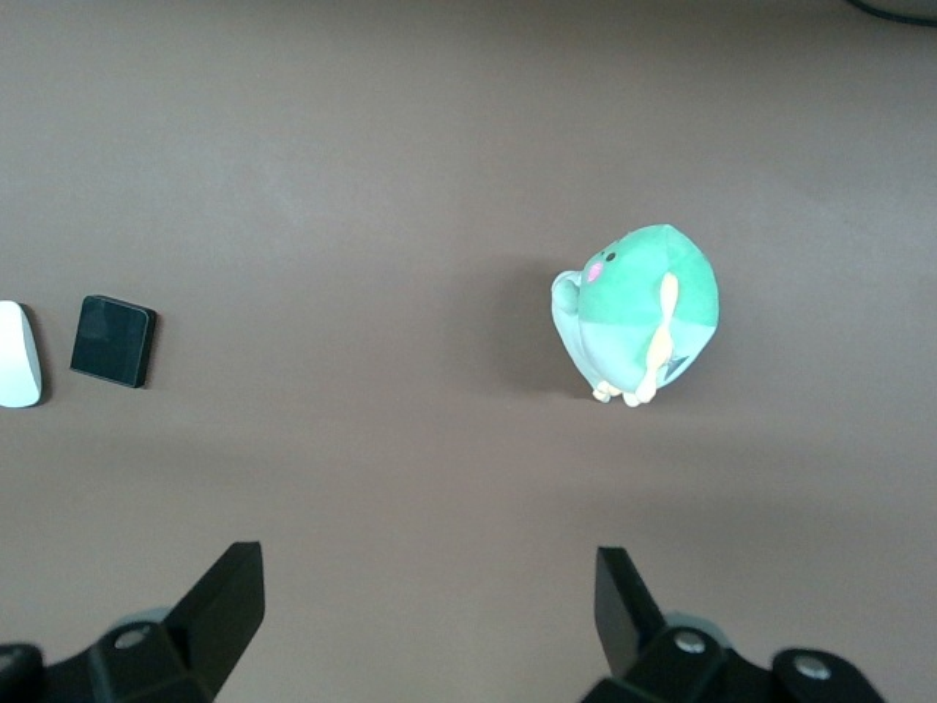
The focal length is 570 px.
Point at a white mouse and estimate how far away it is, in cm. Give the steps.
Pixel: (21, 377)
Opposite edges: (21, 308), (21, 406)
Apparent size = 406 - 308 = 98 px
True size ≈ 10.5 cm
Distance = focal length * true size / apparent size = 570 * 10.5 / 98 = 61.1 cm
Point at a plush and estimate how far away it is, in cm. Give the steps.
Pixel: (636, 315)
Opposite edges: (603, 249), (679, 375)
Apparent size = sqrt((679 - 603)^2 + (375 - 249)^2) = 147 px
True size ≈ 10.8 cm
Distance = focal length * true size / apparent size = 570 * 10.8 / 147 = 41.9 cm
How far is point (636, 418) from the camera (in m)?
0.587
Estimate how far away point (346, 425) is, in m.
0.600
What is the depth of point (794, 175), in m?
0.557
